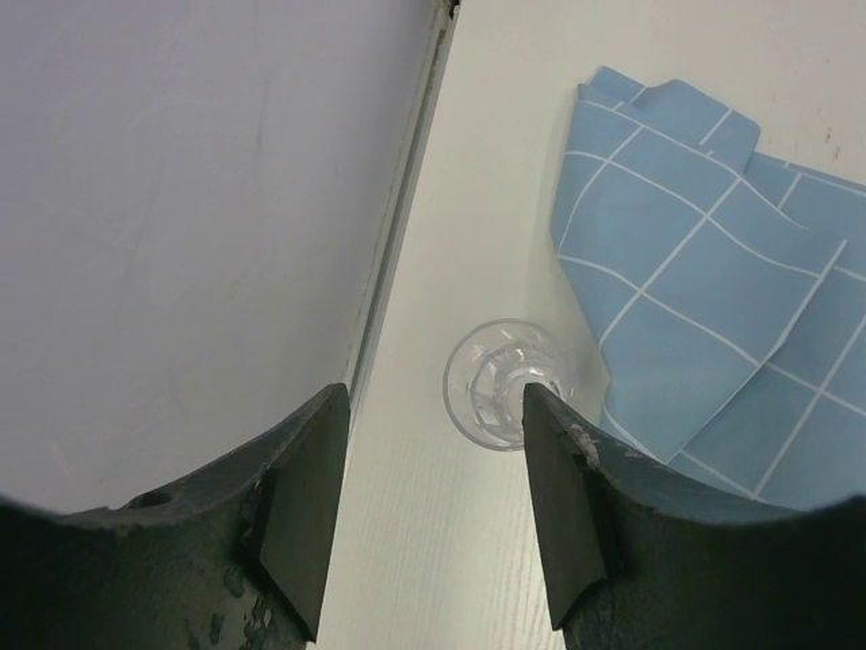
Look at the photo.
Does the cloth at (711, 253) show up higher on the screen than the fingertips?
yes
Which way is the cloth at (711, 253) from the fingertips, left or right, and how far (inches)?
7.4 inches to the right
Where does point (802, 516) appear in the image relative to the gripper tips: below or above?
below
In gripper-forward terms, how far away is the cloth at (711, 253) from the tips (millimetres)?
185 millimetres
